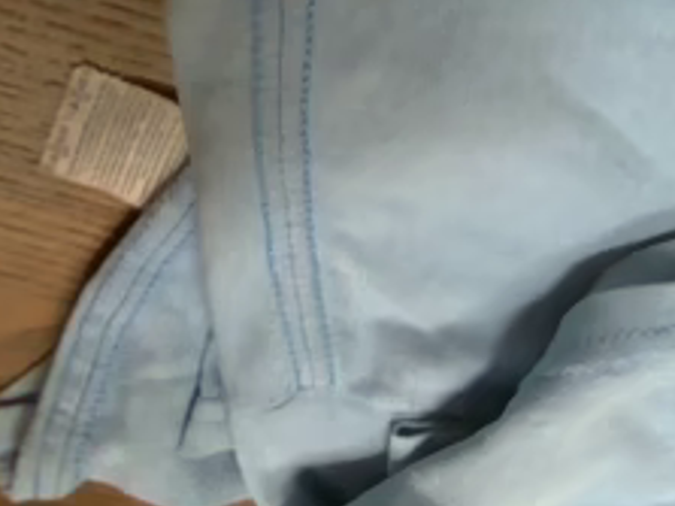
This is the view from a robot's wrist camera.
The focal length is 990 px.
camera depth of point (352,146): 0.174m.
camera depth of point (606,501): 0.229m.
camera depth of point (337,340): 0.201m.
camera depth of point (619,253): 0.195m.
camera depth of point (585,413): 0.205m.
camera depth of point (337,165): 0.176m.
